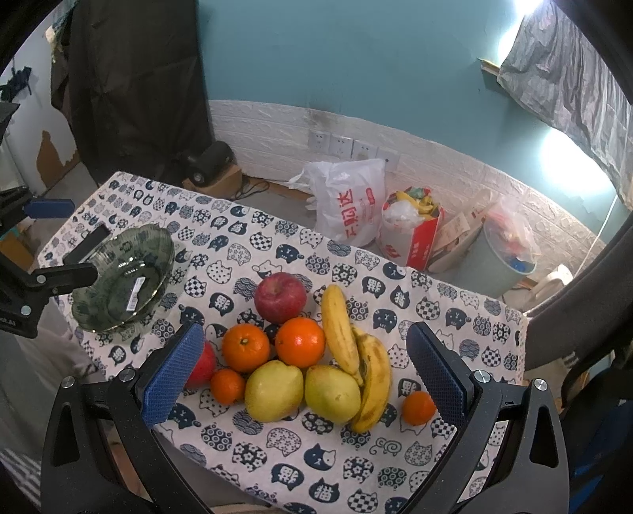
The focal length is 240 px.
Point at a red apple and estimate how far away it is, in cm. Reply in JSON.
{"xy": [280, 295], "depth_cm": 30.6}
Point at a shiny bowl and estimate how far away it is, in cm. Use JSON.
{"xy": [133, 263], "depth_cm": 41.3}
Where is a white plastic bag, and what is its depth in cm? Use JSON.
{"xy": [348, 191], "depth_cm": 75.9}
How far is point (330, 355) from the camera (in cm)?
32.5
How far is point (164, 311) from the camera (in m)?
0.33
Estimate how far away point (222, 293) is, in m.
0.36
